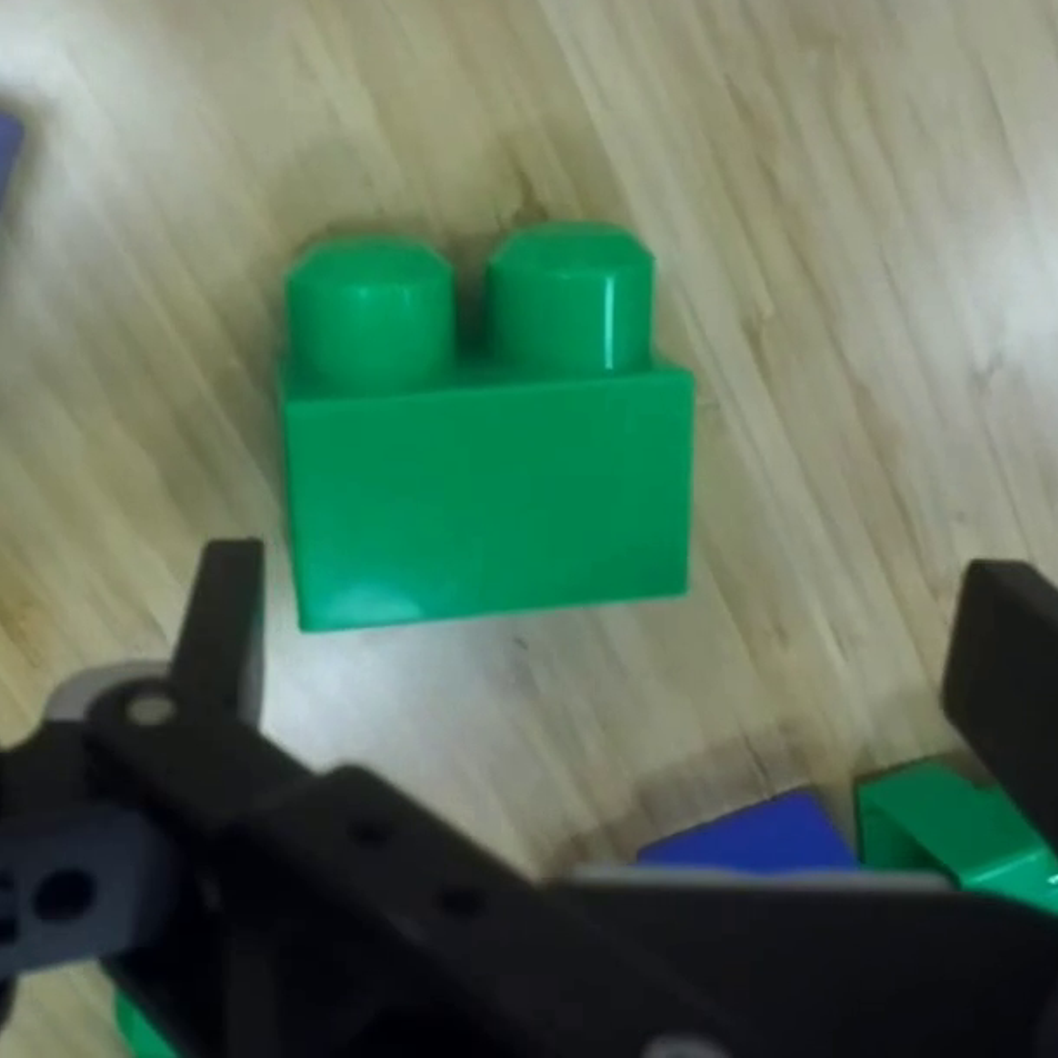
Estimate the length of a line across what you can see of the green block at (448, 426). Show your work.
True span ≈ 6.2 cm
Edge pixels: (281, 438), (693, 410)
Span in pixels = √((693 − 281)² + (438 − 410)²) = 413 px
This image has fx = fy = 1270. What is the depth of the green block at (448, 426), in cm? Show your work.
Depth = focal length × true span / span in pixels = 1270 × 6.2 / 413 = 19.1 cm
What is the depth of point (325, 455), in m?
0.187
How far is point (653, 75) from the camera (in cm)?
20.6
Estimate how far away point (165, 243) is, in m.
0.206
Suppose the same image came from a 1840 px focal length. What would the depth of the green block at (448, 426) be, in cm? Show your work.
Depth = focal length × true span / span in pixels = 1840 × 6.2 / 413 = 27.6 cm
